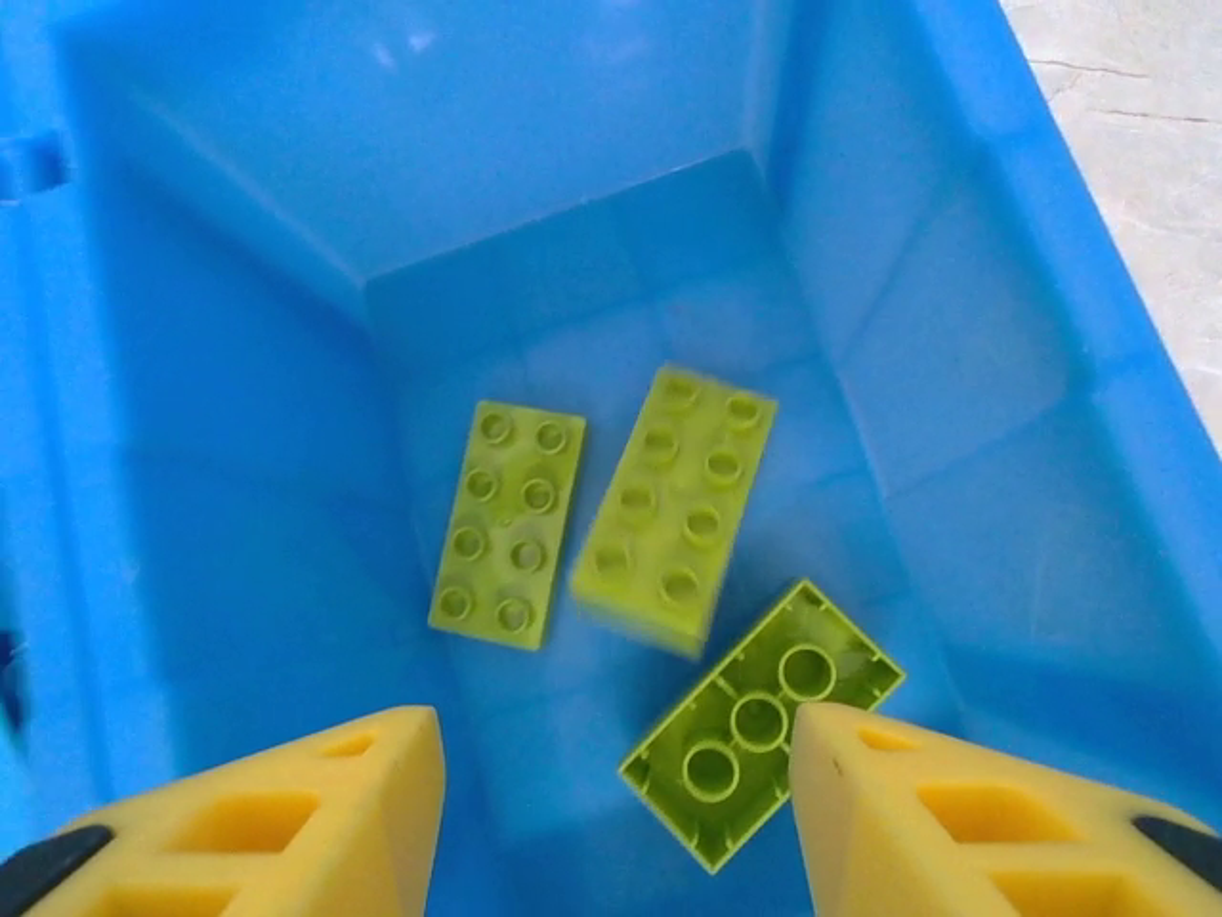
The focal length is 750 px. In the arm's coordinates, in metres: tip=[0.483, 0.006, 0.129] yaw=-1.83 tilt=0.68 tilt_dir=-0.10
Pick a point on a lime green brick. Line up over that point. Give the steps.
Lime green brick: pixel (711, 772)
Where the gripper would land: (664, 680)
Gap right in the picture ≈ 0.012 m
Gap up in the picture ≈ -0.019 m
Picture right, in the arm's axes = (cos(yaw), sin(yaw)) = (cos(-1.83), sin(-1.83)) = (-0.256, -0.967)
Picture up, in the arm's axes = (-sin(yaw), cos(yaw)) = (0.967, -0.256)
Move = gap right · picture right + gap up · picture up = 0.012 · (-0.256, -0.967) + (-0.019) · (0.967, -0.256) = (-0.021, -0.007) m
New position = tip + move = (0.483, 0.006) + (-0.021, -0.007) = (0.462, -0.001) m
Length of the move = √((-0.021)² + (-0.007)²) = 0.022 m
Lined up already (within 0.02 m)? 0.022 ≥ 0.02, so no
